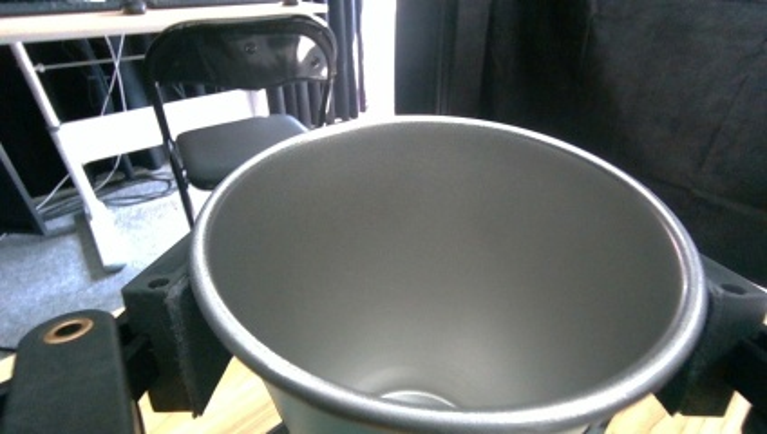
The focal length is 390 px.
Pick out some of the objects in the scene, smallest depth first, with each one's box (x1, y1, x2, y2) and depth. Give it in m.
- black folding chair: [145, 14, 336, 226]; 0.911 m
- black curtain: [396, 0, 767, 286]; 0.996 m
- white desk: [0, 4, 327, 271]; 1.380 m
- black curtain: [0, 36, 165, 195]; 1.518 m
- black curtain: [268, 0, 364, 127]; 2.330 m

